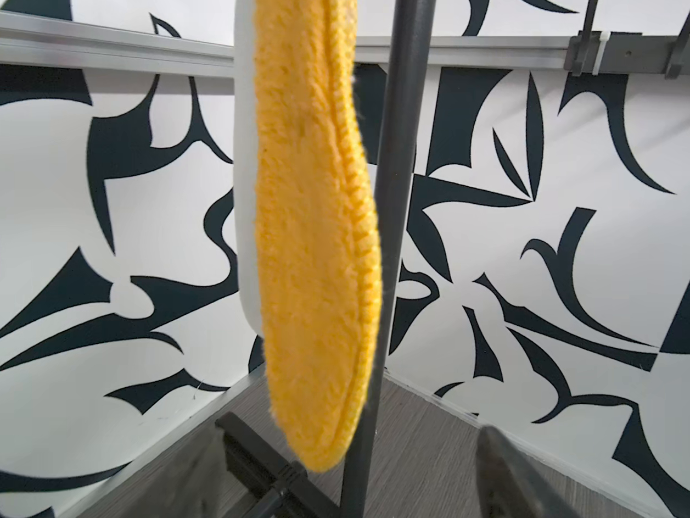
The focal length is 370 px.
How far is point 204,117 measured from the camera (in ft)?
1.350

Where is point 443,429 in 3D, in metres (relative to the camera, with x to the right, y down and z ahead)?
(0.133, 0.213, 0.506)

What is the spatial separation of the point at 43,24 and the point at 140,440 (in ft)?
1.347

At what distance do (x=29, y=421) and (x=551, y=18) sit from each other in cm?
64.7

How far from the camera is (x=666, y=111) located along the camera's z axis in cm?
36.9

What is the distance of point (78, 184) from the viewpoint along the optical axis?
325 millimetres

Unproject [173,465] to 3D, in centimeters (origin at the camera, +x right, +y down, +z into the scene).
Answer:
(-3.6, 4.0, 7.8)

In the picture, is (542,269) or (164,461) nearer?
(164,461)

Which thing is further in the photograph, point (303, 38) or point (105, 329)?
point (105, 329)

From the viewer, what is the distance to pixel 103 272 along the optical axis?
1.199 ft

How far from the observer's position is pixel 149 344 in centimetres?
42.9

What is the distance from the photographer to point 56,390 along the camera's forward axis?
356 millimetres

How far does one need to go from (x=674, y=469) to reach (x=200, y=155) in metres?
0.666

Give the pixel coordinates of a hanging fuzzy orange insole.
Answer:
(311, 211)

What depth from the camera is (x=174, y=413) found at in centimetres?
48.1

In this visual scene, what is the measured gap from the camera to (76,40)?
26.8cm

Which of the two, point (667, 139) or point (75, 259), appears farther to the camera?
point (667, 139)

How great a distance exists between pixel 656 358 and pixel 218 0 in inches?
24.42
